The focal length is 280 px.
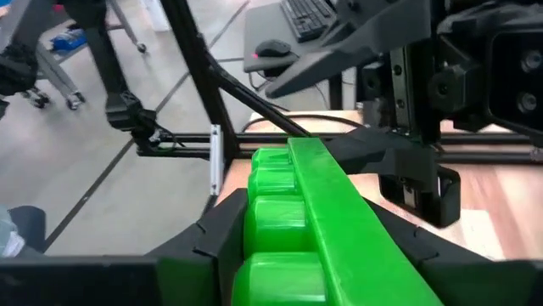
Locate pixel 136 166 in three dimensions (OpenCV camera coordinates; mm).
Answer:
(-1026, 91, 2074)

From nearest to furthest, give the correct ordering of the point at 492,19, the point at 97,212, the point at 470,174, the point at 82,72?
the point at 492,19 → the point at 470,174 → the point at 97,212 → the point at 82,72

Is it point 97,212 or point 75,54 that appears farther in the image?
point 75,54

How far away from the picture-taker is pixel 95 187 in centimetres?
199.4

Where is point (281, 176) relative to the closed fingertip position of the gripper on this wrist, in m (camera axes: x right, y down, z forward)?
(-0.007, -0.009, 0.003)

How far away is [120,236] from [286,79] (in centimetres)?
183.1

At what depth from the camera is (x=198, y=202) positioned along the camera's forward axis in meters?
1.701

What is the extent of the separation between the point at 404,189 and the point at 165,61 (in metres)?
3.767

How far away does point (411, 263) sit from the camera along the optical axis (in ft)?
0.193

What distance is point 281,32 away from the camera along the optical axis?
988 millimetres

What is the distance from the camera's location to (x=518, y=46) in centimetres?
12.2

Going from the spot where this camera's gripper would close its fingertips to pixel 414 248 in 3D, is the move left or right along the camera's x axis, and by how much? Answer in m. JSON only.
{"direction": "right", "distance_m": 0.022}

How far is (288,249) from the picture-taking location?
0.274 ft

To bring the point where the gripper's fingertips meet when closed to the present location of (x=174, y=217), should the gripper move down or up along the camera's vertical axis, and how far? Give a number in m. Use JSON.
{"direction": "down", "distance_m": 0.360}

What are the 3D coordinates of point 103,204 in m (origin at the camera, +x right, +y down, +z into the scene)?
(-1.143, 0.340, 1.852)

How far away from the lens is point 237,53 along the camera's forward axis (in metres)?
3.129

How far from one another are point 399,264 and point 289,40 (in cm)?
96.6

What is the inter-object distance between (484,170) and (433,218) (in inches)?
17.94

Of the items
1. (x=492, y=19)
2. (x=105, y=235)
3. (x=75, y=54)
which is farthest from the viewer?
(x=75, y=54)

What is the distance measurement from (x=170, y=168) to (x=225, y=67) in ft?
4.768

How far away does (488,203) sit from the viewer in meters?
0.468

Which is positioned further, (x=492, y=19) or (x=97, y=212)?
(x=97, y=212)

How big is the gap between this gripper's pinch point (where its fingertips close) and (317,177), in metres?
0.013

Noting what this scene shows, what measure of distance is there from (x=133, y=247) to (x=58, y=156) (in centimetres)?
143.0

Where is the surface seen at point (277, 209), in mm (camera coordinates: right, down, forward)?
(2, 18, 89)

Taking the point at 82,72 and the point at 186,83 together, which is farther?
the point at 82,72

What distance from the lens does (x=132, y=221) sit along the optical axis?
5.570 feet
